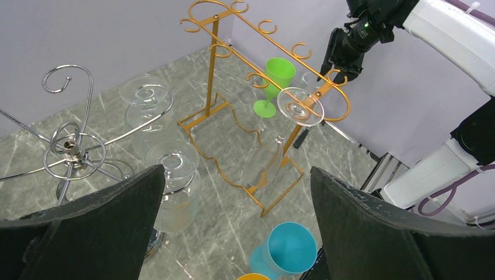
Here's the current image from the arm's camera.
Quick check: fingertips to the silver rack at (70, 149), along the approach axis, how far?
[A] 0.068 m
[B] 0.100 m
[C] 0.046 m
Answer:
A
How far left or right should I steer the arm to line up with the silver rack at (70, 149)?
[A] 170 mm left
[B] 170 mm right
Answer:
A
